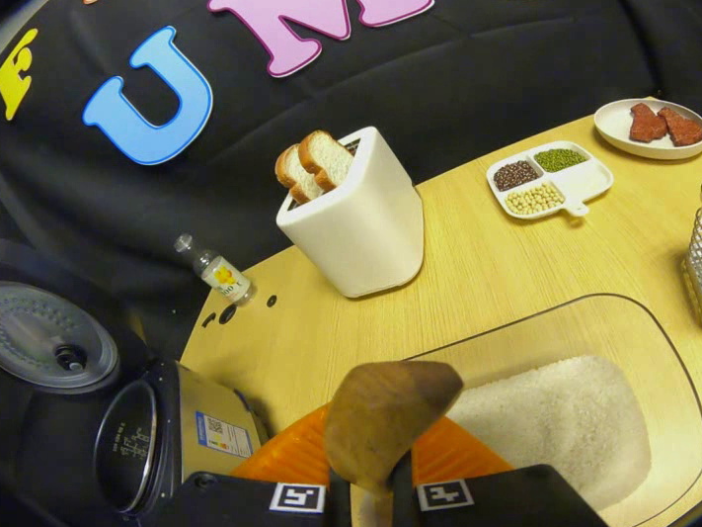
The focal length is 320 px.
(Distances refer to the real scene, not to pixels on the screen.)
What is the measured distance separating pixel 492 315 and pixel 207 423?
0.995 feet

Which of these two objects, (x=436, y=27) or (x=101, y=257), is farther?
(x=101, y=257)

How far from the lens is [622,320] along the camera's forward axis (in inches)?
7.68

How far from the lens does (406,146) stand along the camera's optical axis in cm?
59.6

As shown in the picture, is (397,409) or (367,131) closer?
(397,409)

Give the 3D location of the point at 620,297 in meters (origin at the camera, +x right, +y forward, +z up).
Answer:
(0.243, 0.210, -0.036)

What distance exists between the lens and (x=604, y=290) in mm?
227

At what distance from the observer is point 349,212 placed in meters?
0.321

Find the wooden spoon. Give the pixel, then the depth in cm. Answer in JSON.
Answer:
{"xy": [380, 421], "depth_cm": 8.3}

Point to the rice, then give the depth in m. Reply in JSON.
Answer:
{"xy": [562, 410], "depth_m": 0.162}

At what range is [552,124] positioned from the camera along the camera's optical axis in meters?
0.546

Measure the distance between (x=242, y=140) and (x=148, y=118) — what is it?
0.777 ft

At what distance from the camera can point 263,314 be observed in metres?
0.551

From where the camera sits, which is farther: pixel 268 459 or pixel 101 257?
pixel 101 257

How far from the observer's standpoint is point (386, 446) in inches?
3.13

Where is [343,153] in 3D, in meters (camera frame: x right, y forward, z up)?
(-0.011, 0.378, 0.155)

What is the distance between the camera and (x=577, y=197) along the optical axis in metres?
0.305

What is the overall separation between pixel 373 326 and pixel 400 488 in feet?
1.035

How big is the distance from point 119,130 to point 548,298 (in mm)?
840
